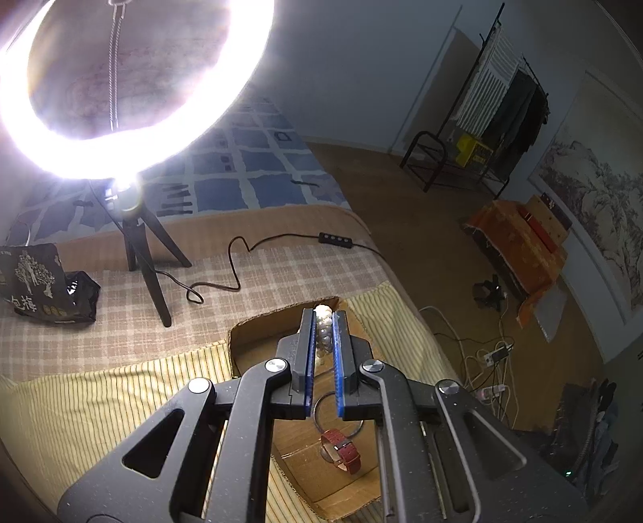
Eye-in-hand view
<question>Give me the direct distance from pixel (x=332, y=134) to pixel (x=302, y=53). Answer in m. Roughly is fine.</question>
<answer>~0.67 metres</answer>
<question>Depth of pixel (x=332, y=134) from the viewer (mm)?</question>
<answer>Roughly 1683 millimetres.</answer>
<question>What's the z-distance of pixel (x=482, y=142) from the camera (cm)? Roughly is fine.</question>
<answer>Somewhere near 165 centimetres.</answer>
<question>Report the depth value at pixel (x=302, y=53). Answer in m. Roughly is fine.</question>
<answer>That's 1.11 metres.</answer>
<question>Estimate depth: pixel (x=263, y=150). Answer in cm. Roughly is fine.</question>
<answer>Roughly 74 centimetres from the viewpoint.</answer>
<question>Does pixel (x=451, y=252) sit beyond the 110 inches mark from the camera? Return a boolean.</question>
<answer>False</answer>
